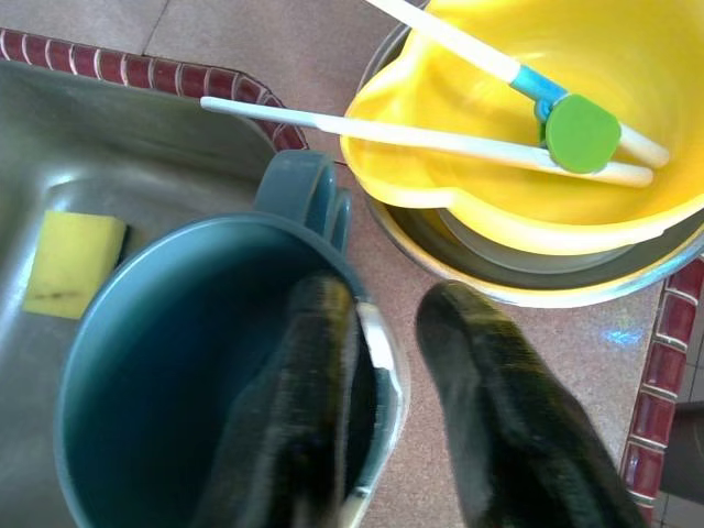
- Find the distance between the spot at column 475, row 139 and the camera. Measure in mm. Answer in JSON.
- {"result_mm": 147}
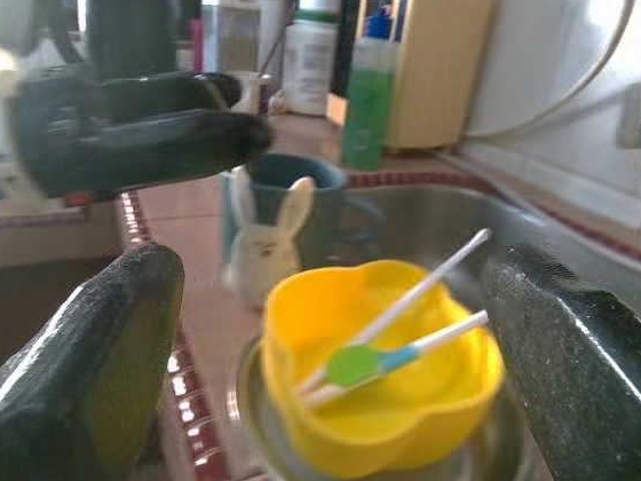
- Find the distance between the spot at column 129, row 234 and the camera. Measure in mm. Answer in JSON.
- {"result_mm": 425}
